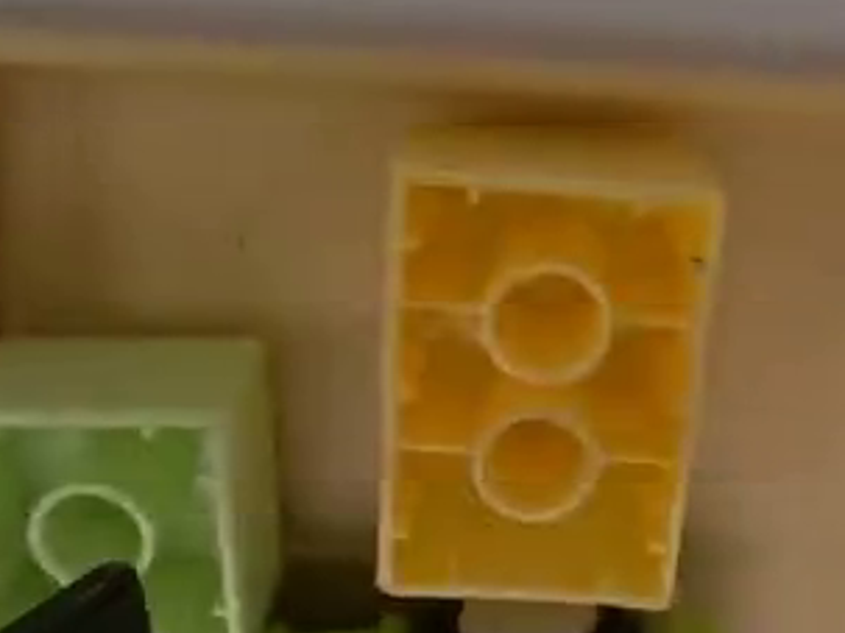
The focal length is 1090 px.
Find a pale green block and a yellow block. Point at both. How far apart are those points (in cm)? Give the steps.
Pale green block: at (76, 450), depth ≈ 11.8 cm
Yellow block: at (553, 252), depth ≈ 11.0 cm
Gap in the image plane ≈ 5.7 cm
Depth gap = 11.8 − 11.0 = 0.8 cm
Distance = √(gap in the image plane² + depth gap²) = √(5.7² + 0.8²) = 5.8 cm
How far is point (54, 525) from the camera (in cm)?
11.9
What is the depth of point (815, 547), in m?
0.14
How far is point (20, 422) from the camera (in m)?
0.11
